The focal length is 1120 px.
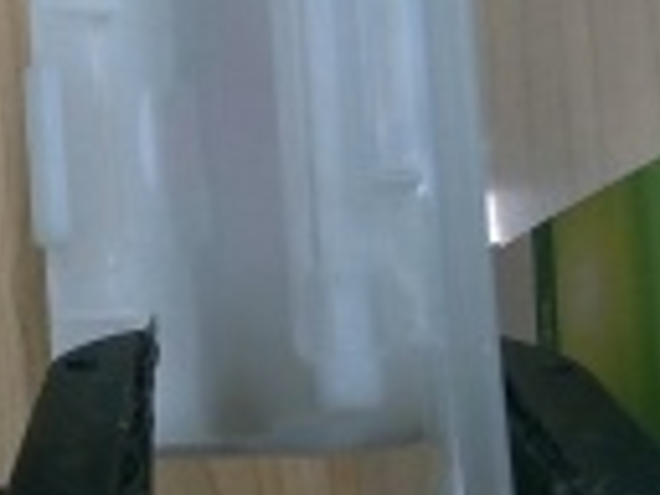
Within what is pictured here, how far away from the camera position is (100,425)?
0.278ft

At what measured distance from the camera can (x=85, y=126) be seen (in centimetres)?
12.2

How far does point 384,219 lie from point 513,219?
0.105 m

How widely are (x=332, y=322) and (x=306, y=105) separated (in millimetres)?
15

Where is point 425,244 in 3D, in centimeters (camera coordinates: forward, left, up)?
(7.8, -0.6, 0.0)

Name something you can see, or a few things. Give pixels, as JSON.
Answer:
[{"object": "latch", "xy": [48, 157]}]

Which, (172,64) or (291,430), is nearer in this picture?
(291,430)

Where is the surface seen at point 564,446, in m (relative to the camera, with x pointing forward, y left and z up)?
(0.078, -0.016, -0.014)

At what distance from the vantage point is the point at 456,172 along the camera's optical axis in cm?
7.9

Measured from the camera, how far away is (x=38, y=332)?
17.0 cm

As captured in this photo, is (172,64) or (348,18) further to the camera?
(172,64)

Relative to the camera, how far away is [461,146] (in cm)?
7.9

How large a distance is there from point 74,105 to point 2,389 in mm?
63

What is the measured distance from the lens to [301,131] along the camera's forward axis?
8.0 centimetres

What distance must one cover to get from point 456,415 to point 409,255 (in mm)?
12

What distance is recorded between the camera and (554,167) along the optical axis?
18.2cm

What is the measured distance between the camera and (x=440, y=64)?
0.262 feet
